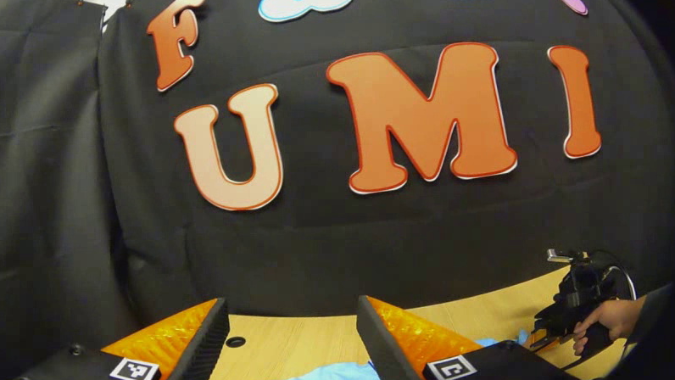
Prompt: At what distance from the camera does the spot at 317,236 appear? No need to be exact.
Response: Roughly 62 centimeters.

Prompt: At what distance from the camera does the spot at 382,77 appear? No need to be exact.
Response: Roughly 52 centimeters.

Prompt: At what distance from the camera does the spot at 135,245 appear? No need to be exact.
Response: Roughly 63 centimeters.

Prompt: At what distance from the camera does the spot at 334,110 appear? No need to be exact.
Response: Roughly 55 centimeters.

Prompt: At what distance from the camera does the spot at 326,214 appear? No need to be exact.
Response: Roughly 60 centimeters.

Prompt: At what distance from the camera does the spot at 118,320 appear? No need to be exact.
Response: Roughly 53 centimeters.

